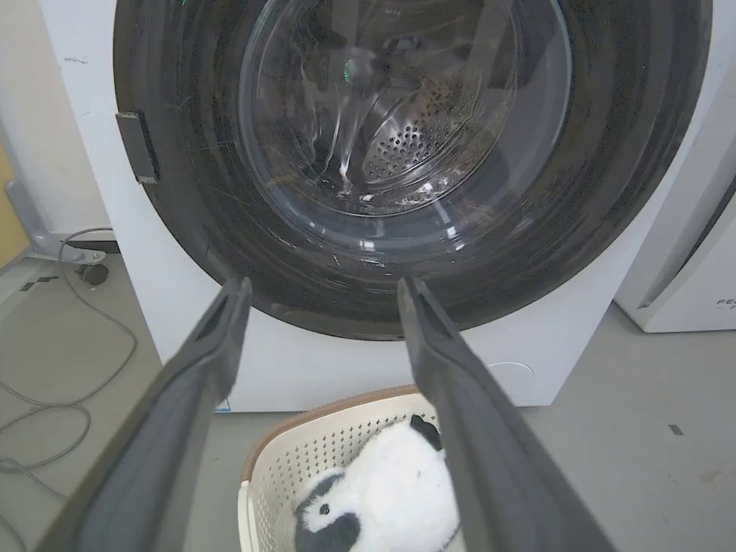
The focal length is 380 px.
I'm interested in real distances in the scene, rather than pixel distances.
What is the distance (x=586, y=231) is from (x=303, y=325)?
31.8 cm

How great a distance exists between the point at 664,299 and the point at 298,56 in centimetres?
83.2

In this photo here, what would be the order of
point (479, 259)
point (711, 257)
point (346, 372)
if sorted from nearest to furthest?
point (479, 259) < point (346, 372) < point (711, 257)

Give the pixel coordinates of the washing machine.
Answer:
(182, 321)

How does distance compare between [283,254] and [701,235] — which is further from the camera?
[701,235]

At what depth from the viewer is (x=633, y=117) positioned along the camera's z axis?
1.112 feet

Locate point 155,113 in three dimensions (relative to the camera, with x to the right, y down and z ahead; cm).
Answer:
(-18.0, -13.8, 29.7)

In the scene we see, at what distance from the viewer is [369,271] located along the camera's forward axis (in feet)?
1.424

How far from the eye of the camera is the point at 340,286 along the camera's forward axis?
0.427m

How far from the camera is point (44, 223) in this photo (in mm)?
914

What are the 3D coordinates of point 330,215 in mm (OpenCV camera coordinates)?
(-45, -70, 435)

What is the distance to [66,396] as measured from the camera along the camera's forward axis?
62.7 centimetres

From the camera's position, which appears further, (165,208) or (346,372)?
(346,372)

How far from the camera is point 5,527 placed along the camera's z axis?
1.491 feet

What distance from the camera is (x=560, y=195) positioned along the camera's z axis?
0.389 metres

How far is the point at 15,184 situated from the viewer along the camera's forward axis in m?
0.798

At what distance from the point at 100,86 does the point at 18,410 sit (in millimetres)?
639

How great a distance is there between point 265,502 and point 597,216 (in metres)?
0.492
